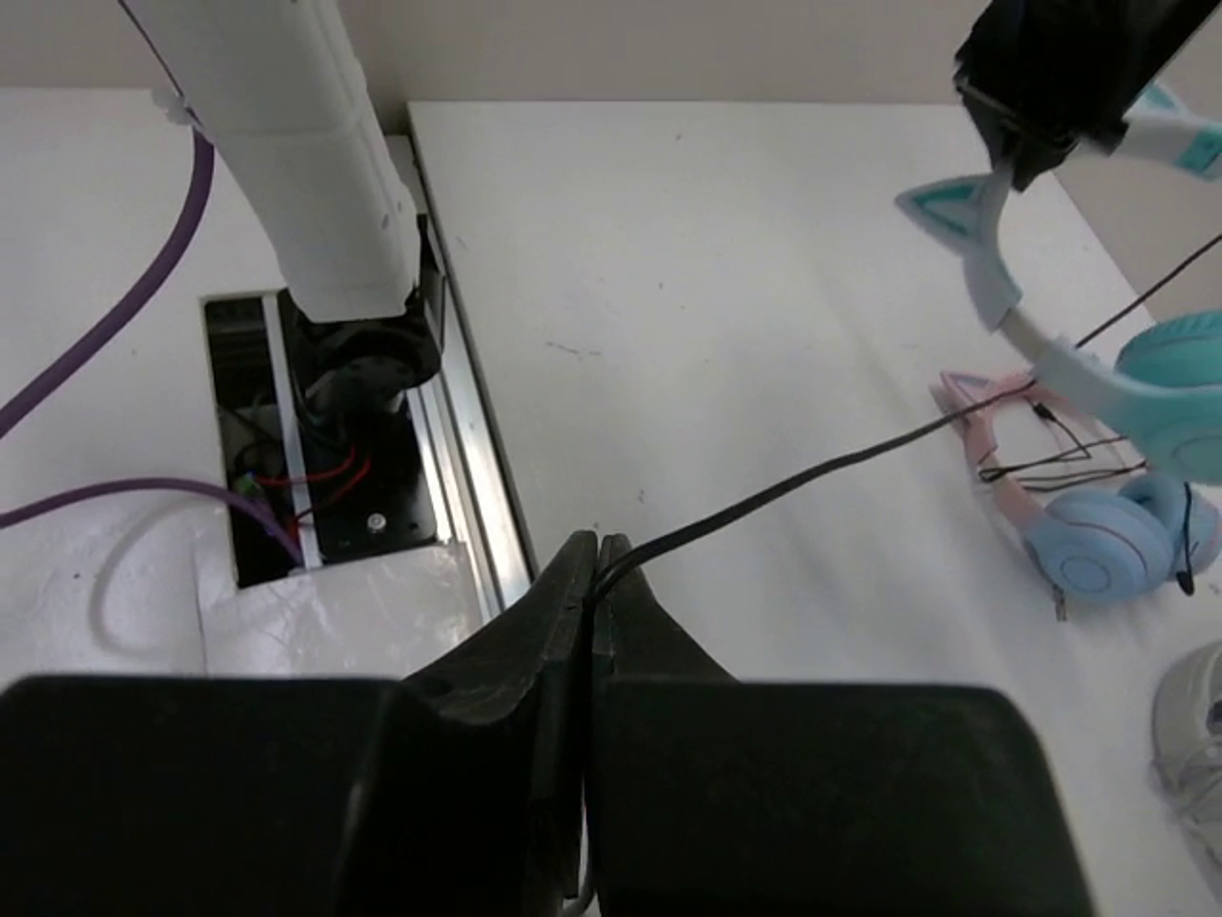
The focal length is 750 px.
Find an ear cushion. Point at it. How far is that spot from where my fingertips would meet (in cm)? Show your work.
Where the fingertips would meet: pixel (598, 549), depth ≈ 14.9 cm
Ear cushion: pixel (1100, 549), depth ≈ 52.1 cm
Forward = object depth − fingertip depth = 52.1 − 14.9 = 37.2 cm
Right of the fingertips ≈ 33.8 cm
Down from the fingertips ≈ 4.8 cm
Straight-line distance = √(forward² + right² + down²) = √(37.2² + 33.8² + 4.8²) = 50.5 cm
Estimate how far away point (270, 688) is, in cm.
3.4
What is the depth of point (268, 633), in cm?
41.3
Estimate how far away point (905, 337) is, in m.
0.657
